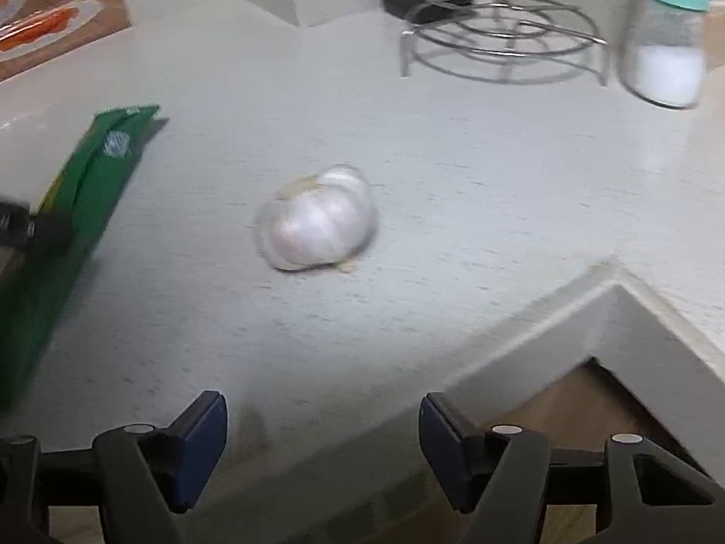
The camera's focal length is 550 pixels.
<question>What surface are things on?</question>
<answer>They are on a pale countertop with faint grey streaks.</answer>
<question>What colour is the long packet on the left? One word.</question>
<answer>Green</answer>
<question>Could a parallel gripper set to 60 mm close around the white garlic bulb at (x=319, y=220)? Write 1 for yes and 0 for no.</question>
<answer>1</answer>
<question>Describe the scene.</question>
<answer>A garlic bulb sits in the middle of a pale countertop, with a long green packet to its left. A round metal wire rack and a clear jar of white contents are at the back. Dark gripper fingers show at the bottom, near an open recess in the counter.</answer>
<question>The white garlic bulb at (x=319, y=220) — how long is it? Answer in a sentence.</question>
<answer>Measured along its longest side, the white garlic bulb at (x=319, y=220) is about 57 mm.</answer>
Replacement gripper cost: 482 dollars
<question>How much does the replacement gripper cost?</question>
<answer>The replacement gripper costs 482 dollars.</answer>
<question>What is the depth value of the white garlic bulb at (x=319, y=220)? Answer in a sentence.</question>
<answer>Measured from the camera, the white garlic bulb at (x=319, y=220) is 227 mm away.</answer>
